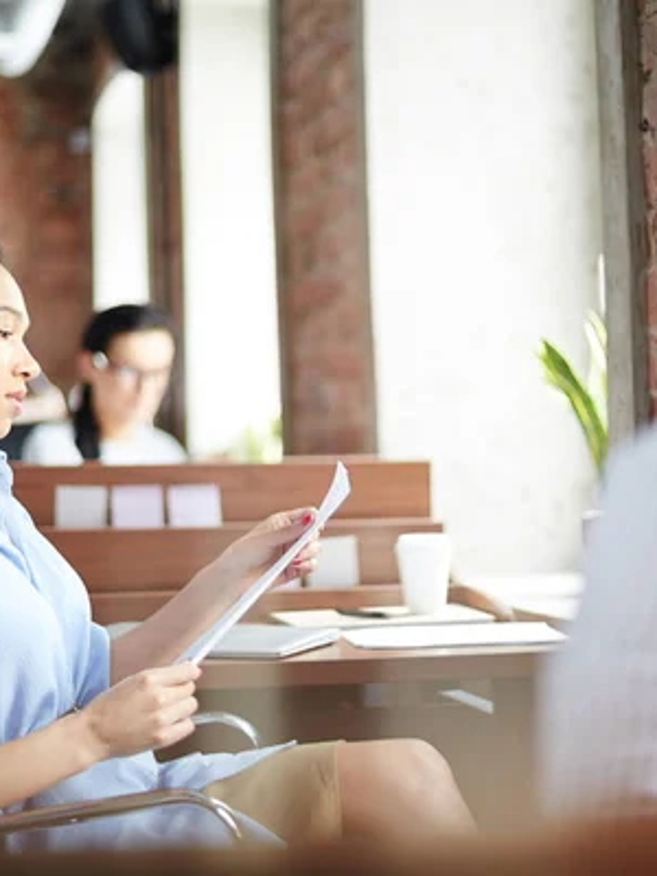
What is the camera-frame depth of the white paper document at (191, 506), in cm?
261.7
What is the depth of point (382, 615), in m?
2.157
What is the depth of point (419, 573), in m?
2.184
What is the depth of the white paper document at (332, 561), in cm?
250.0
